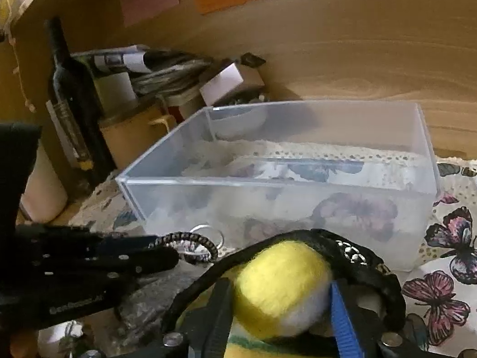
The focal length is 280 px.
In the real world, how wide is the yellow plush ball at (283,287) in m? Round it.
0.04

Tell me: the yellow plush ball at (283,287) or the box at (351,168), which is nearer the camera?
yellow plush ball

